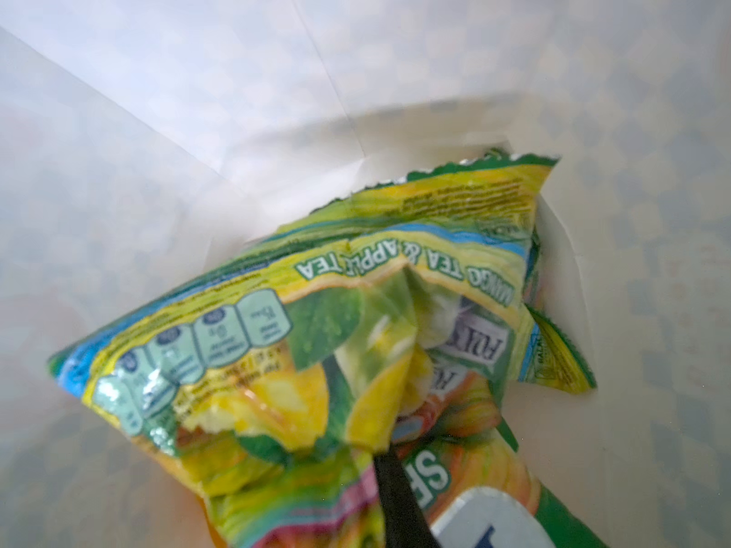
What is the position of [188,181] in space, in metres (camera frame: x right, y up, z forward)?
(-0.090, 0.044, 0.148)

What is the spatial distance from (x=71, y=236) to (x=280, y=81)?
0.10 metres

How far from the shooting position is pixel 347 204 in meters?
0.09

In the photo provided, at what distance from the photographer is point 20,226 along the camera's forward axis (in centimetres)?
10.2

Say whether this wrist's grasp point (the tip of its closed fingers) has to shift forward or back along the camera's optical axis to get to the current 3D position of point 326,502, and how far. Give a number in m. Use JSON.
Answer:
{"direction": "back", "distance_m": 0.030}

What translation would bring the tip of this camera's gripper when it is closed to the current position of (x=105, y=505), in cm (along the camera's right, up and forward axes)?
(-11.5, -5.4, 4.3)

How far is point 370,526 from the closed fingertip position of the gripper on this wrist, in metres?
0.04

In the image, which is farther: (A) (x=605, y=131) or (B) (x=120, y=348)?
(A) (x=605, y=131)

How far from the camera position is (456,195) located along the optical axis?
0.299ft

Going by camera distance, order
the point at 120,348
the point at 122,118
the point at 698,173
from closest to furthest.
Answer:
1. the point at 120,348
2. the point at 698,173
3. the point at 122,118

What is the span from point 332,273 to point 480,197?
49 mm

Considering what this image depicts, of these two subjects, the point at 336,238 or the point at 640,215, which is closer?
the point at 336,238

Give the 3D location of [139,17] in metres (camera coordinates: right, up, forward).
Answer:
(-0.059, 0.063, 0.075)

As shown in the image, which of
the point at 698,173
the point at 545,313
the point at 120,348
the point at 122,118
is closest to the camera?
the point at 120,348

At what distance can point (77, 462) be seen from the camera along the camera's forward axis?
0.422 feet

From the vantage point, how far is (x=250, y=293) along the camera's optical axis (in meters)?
0.07

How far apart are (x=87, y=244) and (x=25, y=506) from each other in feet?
0.33

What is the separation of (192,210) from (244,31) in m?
0.10

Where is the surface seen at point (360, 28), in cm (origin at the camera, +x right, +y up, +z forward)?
(-0.2, 7.2, 9.5)

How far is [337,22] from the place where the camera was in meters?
0.09

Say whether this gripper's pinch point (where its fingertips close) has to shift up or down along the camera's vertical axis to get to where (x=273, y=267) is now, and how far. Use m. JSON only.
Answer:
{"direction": "up", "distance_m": 0.051}

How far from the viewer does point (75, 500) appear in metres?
0.13

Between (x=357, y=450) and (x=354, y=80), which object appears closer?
(x=357, y=450)

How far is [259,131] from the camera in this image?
0.13 meters

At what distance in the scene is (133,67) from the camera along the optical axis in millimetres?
89

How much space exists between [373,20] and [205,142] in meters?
0.08

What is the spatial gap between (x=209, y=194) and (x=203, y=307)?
11.8 centimetres
